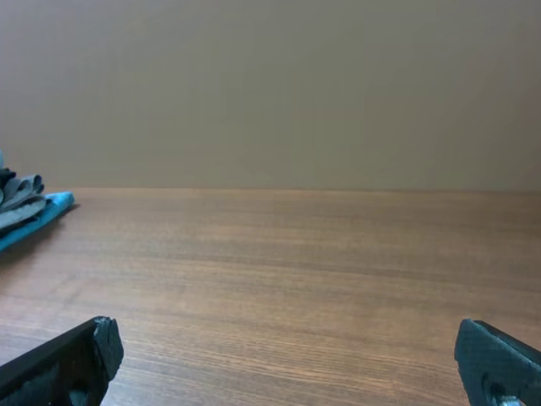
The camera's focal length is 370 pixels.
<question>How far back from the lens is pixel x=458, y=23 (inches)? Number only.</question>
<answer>18.2</answer>
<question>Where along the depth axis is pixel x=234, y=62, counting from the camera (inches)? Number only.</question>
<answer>22.6</answer>
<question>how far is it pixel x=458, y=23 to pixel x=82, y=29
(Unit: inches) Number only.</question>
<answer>23.0</answer>
